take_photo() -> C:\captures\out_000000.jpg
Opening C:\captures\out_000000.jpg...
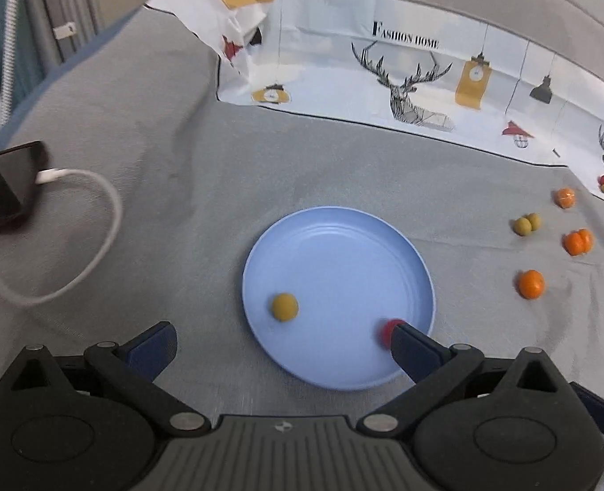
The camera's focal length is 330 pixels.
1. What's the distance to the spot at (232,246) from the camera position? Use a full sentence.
The image puts the spot at (232,246) at a depth of 0.350 meters.
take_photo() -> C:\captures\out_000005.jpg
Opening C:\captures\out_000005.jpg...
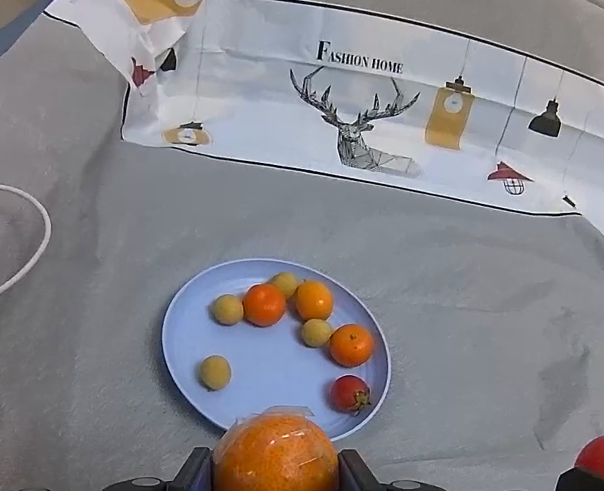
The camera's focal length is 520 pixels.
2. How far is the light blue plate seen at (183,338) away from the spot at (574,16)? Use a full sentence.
Between the light blue plate seen at (183,338) and the spot at (574,16), the distance is 0.723 meters.
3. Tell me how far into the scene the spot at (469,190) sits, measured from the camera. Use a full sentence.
Along the camera's viewing axis, the spot at (469,190) is 0.717 meters out.
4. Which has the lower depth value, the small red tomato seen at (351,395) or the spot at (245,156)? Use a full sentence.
Between the small red tomato seen at (351,395) and the spot at (245,156), the one more in the foreground is the small red tomato seen at (351,395).
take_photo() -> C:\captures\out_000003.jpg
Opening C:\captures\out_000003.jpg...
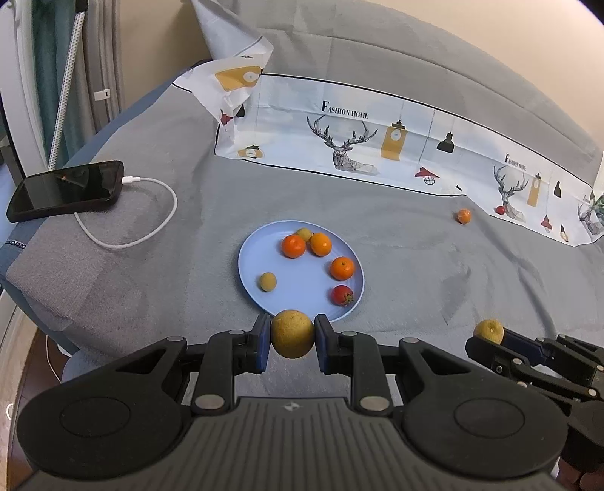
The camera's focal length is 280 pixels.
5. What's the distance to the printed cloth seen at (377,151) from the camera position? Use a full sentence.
Relative to the camera, the printed cloth seen at (377,151) sits at a depth of 0.722 meters.
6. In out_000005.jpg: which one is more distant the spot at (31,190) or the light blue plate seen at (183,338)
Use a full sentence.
When the spot at (31,190) and the light blue plate seen at (183,338) are compared by camera distance, the farther is the light blue plate seen at (183,338).
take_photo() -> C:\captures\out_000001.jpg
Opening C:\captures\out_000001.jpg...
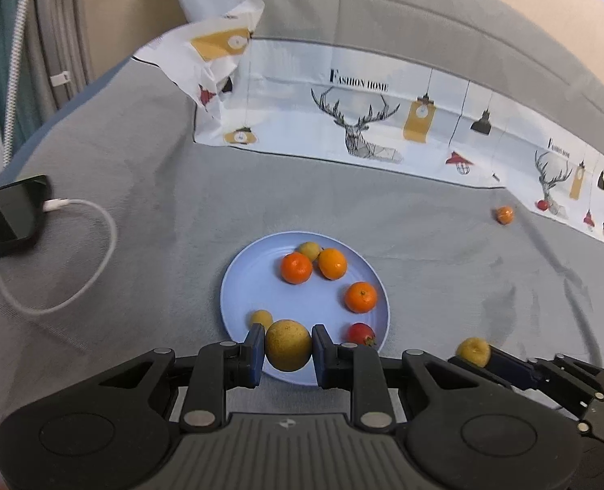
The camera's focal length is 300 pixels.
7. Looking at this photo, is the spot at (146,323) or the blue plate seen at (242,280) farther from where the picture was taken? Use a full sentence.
For the spot at (146,323) versus the blue plate seen at (242,280), the deeper object is the blue plate seen at (242,280).
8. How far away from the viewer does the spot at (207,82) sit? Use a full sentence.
Judging by eye, the spot at (207,82) is 0.465 meters from the camera.
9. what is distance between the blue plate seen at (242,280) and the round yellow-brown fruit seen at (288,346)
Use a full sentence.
The vector from the blue plate seen at (242,280) to the round yellow-brown fruit seen at (288,346) has a length of 0.229 meters.
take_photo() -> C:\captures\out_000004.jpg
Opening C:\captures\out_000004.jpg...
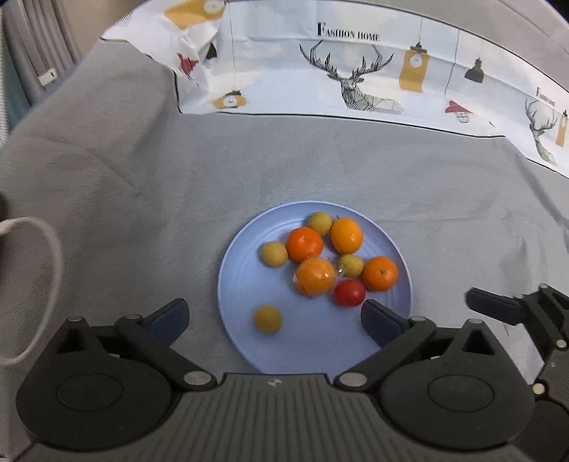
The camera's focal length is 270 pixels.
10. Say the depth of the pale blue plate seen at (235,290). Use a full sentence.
The distance from the camera to the pale blue plate seen at (235,290) comes out to 0.252 meters.
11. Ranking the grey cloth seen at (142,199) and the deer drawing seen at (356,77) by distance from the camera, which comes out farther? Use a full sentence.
Between the deer drawing seen at (356,77) and the grey cloth seen at (142,199), the one that lies farther from the camera is the deer drawing.
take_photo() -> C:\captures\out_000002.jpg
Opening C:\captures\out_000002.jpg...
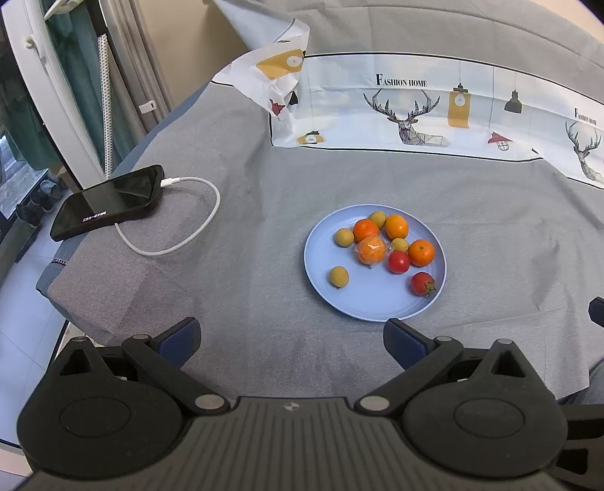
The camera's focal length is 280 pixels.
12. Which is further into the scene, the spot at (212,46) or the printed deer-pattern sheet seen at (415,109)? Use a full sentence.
Measured from the camera, the farther of the spot at (212,46) and the printed deer-pattern sheet seen at (415,109) is the spot at (212,46).
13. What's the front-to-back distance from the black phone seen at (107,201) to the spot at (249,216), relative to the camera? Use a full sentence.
The additional distance from the camera to the spot at (249,216), beyond the black phone seen at (107,201), is 0.146 meters.
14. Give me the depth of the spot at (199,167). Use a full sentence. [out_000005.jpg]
The spot at (199,167) sits 0.613 meters from the camera.
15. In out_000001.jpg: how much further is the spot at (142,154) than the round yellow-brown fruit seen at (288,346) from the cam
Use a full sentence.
With the round yellow-brown fruit seen at (288,346) set to zero depth, the spot at (142,154) sits at 0.172 meters.
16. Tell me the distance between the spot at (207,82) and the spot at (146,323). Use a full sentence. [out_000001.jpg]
The real-world distance between the spot at (207,82) and the spot at (146,323) is approximately 0.419 meters.
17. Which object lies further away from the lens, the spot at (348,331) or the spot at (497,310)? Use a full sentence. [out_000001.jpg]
When the spot at (348,331) and the spot at (497,310) are compared by camera distance, the farther is the spot at (497,310).
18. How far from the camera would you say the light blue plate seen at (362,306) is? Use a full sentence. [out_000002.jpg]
The estimated depth of the light blue plate seen at (362,306) from the camera is 0.339 meters.
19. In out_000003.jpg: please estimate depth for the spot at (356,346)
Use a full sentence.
The distance from the camera to the spot at (356,346) comes out to 0.094 meters.
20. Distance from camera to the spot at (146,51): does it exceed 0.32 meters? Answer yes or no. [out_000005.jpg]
Yes.
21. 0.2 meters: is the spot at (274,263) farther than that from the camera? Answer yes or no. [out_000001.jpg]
Yes.
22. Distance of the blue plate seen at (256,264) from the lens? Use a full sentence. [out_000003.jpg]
The depth of the blue plate seen at (256,264) is 0.427 meters.
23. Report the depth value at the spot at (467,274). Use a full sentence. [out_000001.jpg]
The spot at (467,274) has a depth from the camera of 0.427 meters.
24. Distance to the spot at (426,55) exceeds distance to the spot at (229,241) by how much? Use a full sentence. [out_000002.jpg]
The camera's distance to the spot at (426,55) is greater than its distance to the spot at (229,241) by 0.119 meters.
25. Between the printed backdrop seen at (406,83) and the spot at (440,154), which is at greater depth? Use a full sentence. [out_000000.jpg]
For the printed backdrop seen at (406,83) versus the spot at (440,154), the deeper object is the printed backdrop seen at (406,83).
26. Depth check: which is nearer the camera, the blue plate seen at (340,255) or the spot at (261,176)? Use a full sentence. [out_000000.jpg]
Between the spot at (261,176) and the blue plate seen at (340,255), the nearer to the camera turns out to be the blue plate seen at (340,255).
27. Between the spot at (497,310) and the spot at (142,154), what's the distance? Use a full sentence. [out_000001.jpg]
A straight line from the spot at (497,310) to the spot at (142,154) would be 0.534 meters long.
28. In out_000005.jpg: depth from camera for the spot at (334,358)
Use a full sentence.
Measured from the camera, the spot at (334,358) is 0.441 meters away.
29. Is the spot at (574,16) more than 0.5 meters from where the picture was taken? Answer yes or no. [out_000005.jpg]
Yes.
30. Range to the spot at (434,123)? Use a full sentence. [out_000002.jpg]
The estimated depth of the spot at (434,123) from the camera is 0.580 meters.
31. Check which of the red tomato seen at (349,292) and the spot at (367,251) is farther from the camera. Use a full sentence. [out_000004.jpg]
Looking at the red tomato seen at (349,292) and the spot at (367,251), the one further back is the spot at (367,251).
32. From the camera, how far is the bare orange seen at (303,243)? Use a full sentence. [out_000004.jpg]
Seen from the camera, the bare orange seen at (303,243) lies at a depth of 0.262 meters.
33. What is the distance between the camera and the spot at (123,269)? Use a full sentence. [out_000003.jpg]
In camera coordinates, the spot at (123,269) has a depth of 0.256 meters.
